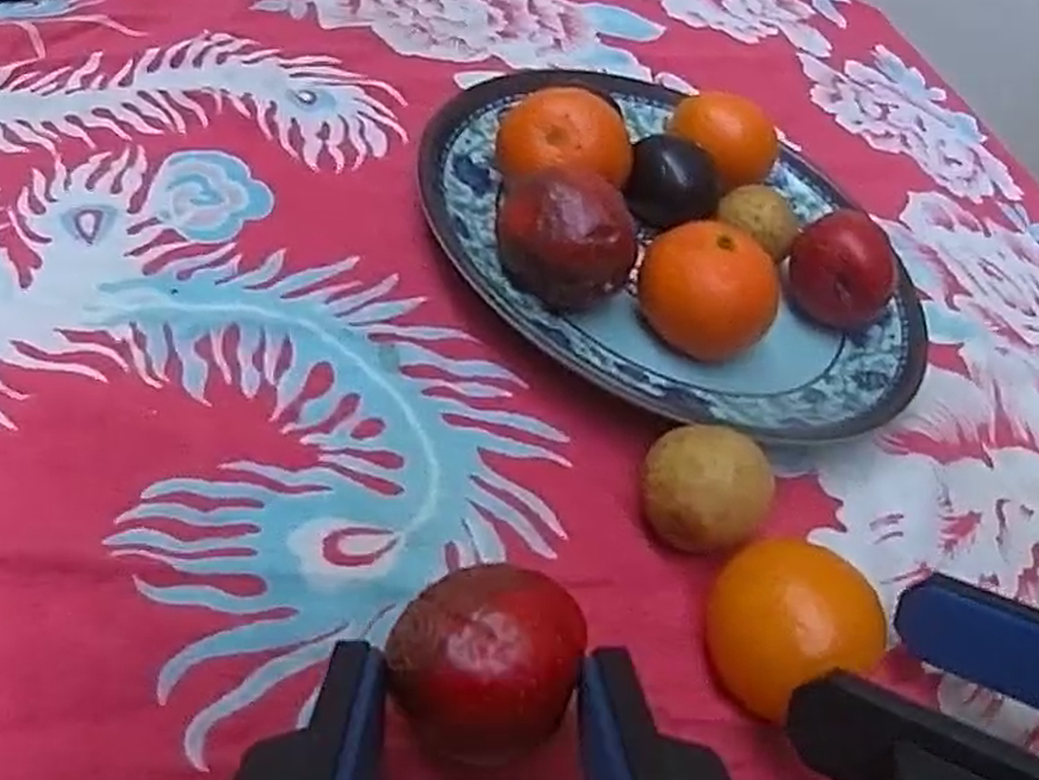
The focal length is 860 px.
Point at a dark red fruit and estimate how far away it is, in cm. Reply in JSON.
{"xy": [489, 644], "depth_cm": 11.5}
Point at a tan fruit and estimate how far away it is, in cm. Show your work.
Position in the image: (706, 481)
Endpoints: (707, 426), (707, 551)
Apparent size = 551 − 426 = 125 px
Real size ≈ 2.4 cm
Distance from the camera = focal length × real size / apparent size = 860 × 2.4 / 125 = 16.5 cm
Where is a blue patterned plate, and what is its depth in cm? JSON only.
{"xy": [807, 385], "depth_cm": 20.5}
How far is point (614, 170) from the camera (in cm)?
20.4
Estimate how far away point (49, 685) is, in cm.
12.6
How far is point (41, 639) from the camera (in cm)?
13.0
